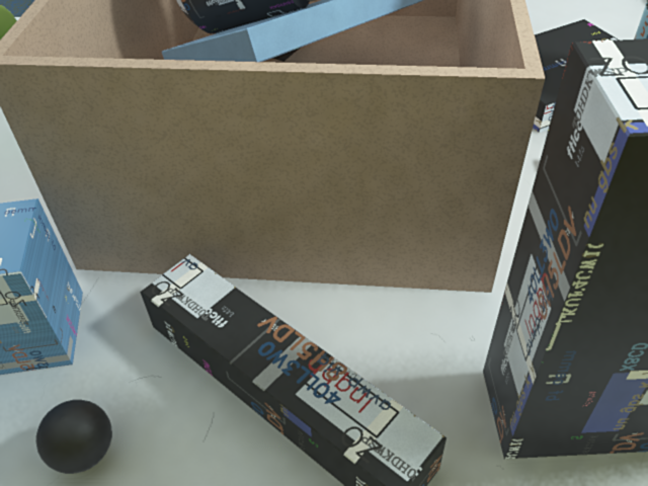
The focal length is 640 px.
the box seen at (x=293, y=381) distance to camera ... 358 millimetres.
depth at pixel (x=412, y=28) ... 698 millimetres.
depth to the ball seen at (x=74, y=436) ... 342 millimetres.
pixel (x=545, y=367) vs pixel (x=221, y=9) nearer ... Pixel (x=545, y=367).
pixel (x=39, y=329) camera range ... 386 millimetres.
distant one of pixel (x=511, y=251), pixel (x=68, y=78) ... Pixel (x=511, y=251).
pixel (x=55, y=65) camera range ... 347 millimetres.
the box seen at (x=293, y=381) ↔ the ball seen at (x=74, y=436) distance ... 119 millimetres.
